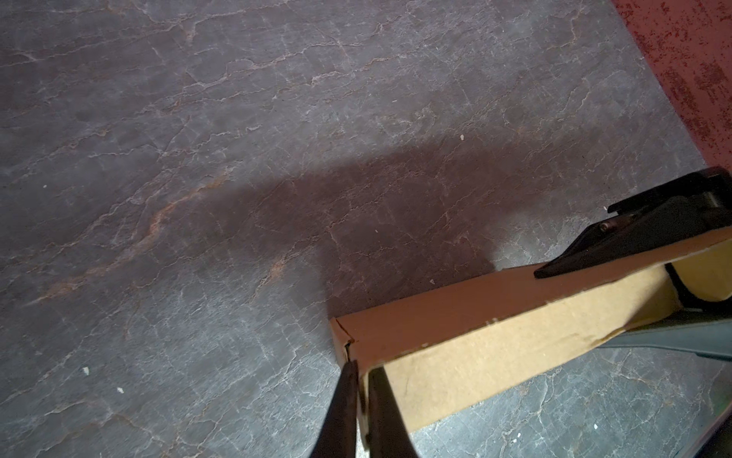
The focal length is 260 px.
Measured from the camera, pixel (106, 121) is 24.4 cm away.
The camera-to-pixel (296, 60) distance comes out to 30.7 cm.
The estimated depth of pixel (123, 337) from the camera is 21.1 cm.
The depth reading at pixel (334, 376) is 23.9 cm.
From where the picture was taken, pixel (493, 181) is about 33.3 cm away.
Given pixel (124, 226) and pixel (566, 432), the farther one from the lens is pixel (566, 432).
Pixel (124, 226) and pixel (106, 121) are 9.9 cm apart.
